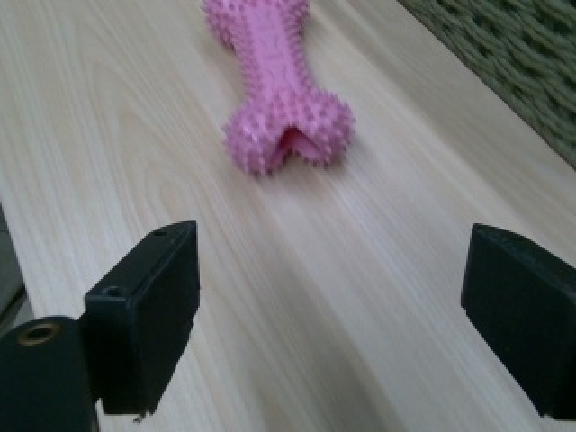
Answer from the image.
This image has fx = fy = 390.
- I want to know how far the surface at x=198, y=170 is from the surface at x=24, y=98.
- Approximately 113 millimeters.
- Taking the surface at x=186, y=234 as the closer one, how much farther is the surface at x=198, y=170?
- Approximately 101 millimeters.
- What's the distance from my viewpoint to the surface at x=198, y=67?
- Approximately 221 millimeters.
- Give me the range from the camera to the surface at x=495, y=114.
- Approximately 200 millimeters.
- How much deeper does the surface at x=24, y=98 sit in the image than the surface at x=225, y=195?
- Approximately 31 millimeters.
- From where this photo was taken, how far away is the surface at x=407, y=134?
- Approximately 197 millimeters.
